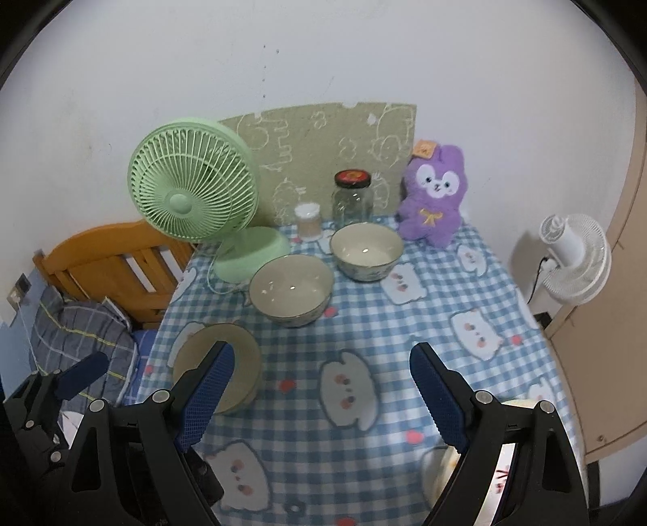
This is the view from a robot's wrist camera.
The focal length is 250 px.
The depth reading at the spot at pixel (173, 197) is 28.4 cm.
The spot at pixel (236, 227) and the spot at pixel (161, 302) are 59.3 cm apart.
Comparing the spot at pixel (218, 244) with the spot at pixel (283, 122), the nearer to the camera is the spot at pixel (283, 122).
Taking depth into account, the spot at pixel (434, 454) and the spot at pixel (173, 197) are 47.7 cm apart.
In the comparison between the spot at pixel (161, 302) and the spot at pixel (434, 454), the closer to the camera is the spot at pixel (434, 454).
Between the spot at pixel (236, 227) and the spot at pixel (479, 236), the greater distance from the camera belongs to the spot at pixel (479, 236).
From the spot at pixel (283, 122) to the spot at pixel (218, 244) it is 32.3 cm.
